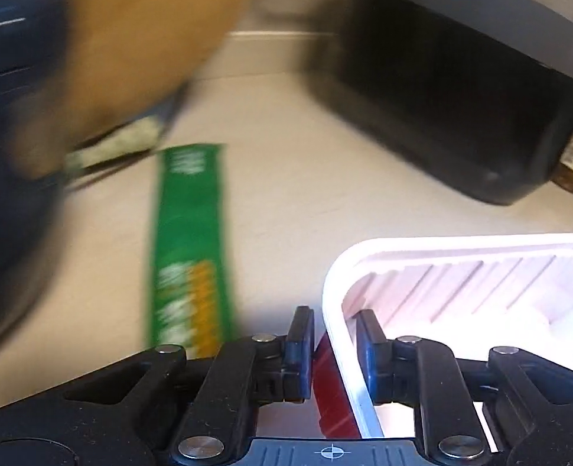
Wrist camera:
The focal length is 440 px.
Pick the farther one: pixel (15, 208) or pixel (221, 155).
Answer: pixel (221, 155)
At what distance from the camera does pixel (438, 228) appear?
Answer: approx. 38.5 centimeters
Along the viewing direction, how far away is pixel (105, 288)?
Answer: approx. 25.2 centimeters
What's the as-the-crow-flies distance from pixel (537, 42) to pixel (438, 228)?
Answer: approx. 20.4 centimeters
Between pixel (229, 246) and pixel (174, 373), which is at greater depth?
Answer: pixel (229, 246)
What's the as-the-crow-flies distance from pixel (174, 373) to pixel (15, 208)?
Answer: approx. 11.6 centimeters
